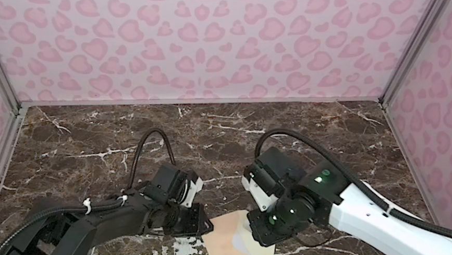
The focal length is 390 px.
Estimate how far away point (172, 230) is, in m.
0.81
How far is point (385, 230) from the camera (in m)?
0.49
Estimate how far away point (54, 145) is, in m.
1.13
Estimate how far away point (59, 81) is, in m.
1.21
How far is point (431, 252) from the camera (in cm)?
45.5
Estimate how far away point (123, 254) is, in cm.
92.0
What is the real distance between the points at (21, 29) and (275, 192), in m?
0.83
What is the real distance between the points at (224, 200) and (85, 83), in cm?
56.4
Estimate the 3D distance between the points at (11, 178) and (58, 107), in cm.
27.8
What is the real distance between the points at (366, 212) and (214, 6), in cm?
69.8
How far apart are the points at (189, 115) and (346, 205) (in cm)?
73.1
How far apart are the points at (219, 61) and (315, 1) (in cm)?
30.6
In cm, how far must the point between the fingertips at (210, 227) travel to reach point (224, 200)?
11.4
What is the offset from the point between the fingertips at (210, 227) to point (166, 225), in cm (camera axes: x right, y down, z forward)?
-9.9, -3.2, -11.6
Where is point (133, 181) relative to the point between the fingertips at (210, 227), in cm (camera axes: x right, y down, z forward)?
-16.4, -12.5, -13.6
